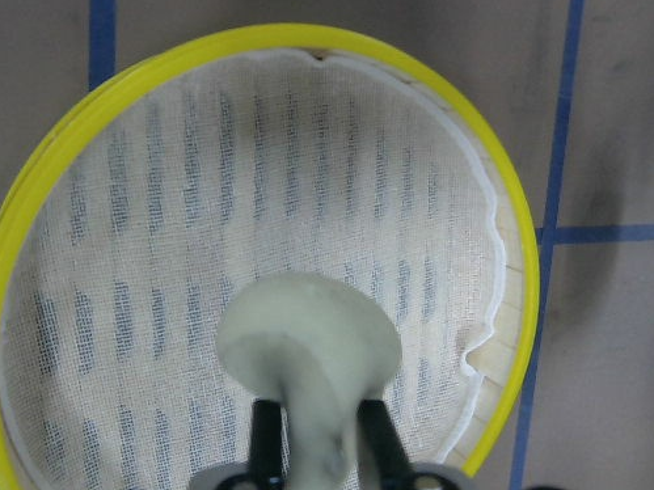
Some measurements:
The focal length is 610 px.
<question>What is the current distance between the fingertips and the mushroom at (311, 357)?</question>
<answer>2.2 cm</answer>
